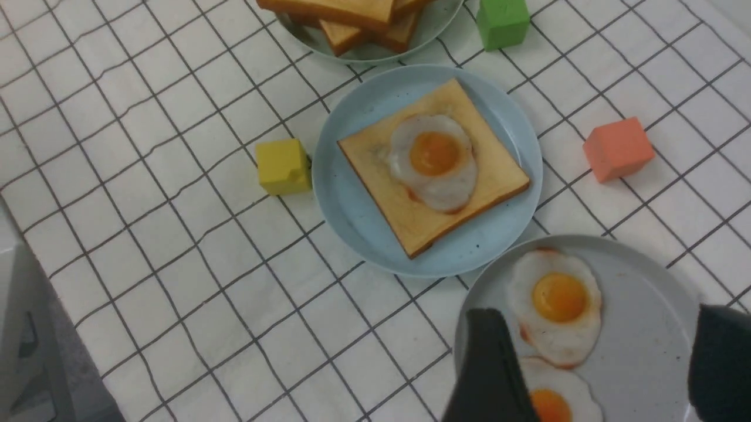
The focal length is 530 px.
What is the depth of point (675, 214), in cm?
43.2
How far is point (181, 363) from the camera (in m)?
0.418
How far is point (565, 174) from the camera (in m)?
0.447
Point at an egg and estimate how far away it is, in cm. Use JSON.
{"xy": [431, 160], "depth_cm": 43.0}
